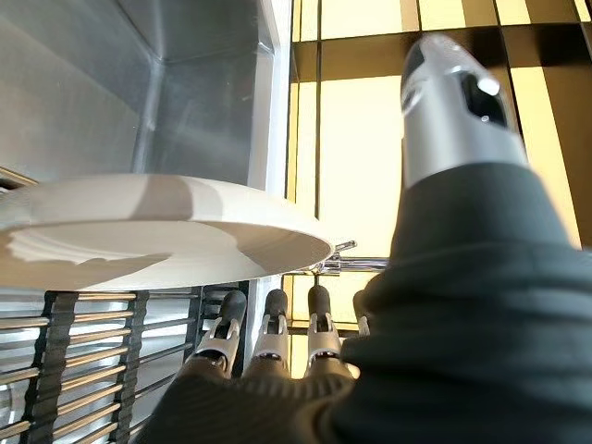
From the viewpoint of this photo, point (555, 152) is 57.6 centimetres away.
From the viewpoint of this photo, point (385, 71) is 66.7 centimetres away.
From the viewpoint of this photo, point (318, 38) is 62.1 centimetres away.
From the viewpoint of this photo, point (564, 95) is 59.0 centimetres away.
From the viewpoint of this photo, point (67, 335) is 20.6 centimetres away.
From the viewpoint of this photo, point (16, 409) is 17.2 centimetres away.
